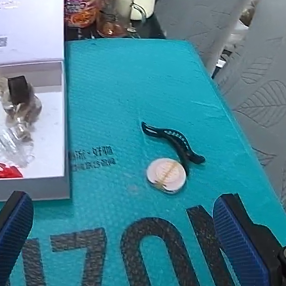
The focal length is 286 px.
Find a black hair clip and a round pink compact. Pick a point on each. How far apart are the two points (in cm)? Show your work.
Black hair clip: pixel (170, 141), depth ~ 42.8 cm
Round pink compact: pixel (167, 174), depth ~ 38.7 cm
Difference in the image plane ~ 4.6 cm
Depth difference = 42.8 - 38.7 = 4.1 cm
Total distance = sqrt(difference in the image plane**2 + depth difference**2) = sqrt(4.6**2 + 4.1**2) = 6.2 cm
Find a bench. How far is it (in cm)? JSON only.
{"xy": [121, 82], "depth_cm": 51.1}
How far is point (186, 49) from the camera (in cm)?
57.4
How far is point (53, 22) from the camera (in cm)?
47.7
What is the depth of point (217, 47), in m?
0.779
